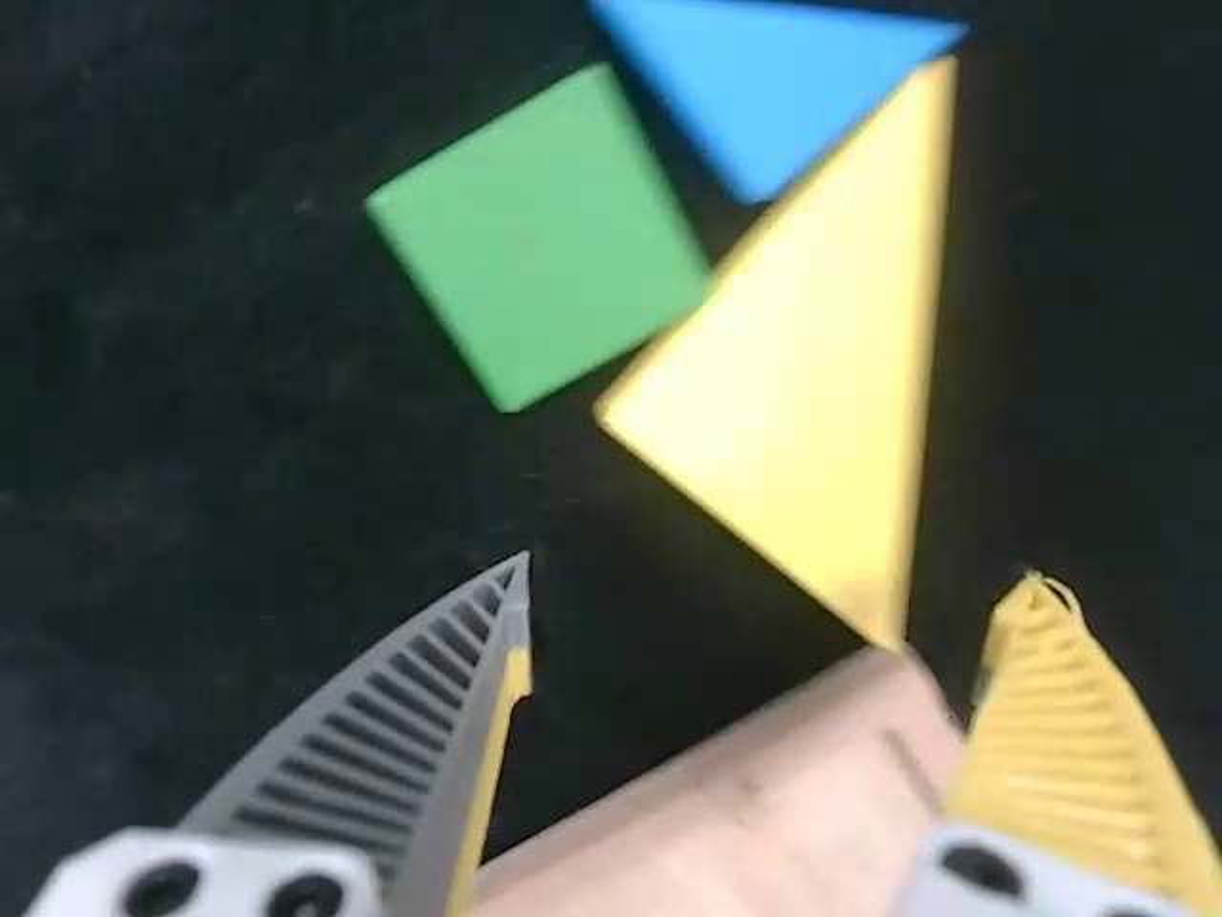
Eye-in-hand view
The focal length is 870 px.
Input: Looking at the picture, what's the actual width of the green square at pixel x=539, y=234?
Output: About 39mm across.
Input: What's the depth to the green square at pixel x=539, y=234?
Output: It's 121mm away.
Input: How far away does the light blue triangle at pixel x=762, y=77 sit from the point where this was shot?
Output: The light blue triangle at pixel x=762, y=77 sits about 123mm away.
